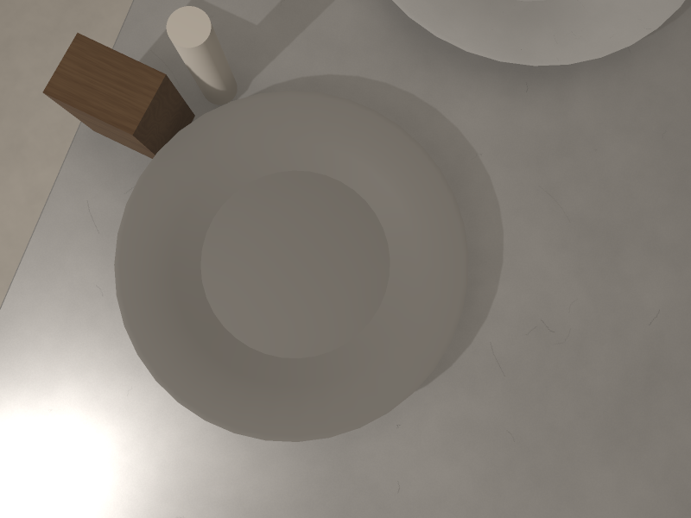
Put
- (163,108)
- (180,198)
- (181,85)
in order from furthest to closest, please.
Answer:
1. (181,85)
2. (180,198)
3. (163,108)

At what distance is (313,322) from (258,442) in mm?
80

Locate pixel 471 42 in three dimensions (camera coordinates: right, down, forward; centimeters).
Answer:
(8.1, -13.9, 30.4)

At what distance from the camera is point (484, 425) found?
29.5 cm

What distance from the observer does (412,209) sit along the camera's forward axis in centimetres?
29.5

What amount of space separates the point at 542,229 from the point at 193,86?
24.7cm

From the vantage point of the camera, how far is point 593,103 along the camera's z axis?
0.320 m

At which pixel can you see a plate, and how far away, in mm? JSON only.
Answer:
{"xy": [291, 266], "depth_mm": 298}

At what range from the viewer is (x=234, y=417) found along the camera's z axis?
10.66 inches

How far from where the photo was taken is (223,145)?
294 millimetres

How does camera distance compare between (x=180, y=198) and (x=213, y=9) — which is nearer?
(x=180, y=198)

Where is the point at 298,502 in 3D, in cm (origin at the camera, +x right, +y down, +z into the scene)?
(-2.8, 14.8, 28.7)

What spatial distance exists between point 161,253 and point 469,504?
0.795 feet

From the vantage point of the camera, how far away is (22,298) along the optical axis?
29.5cm

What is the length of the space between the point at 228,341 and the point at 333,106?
15.8 centimetres

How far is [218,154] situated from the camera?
294 mm

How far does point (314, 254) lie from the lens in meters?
0.299

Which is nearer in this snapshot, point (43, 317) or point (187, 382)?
point (187, 382)
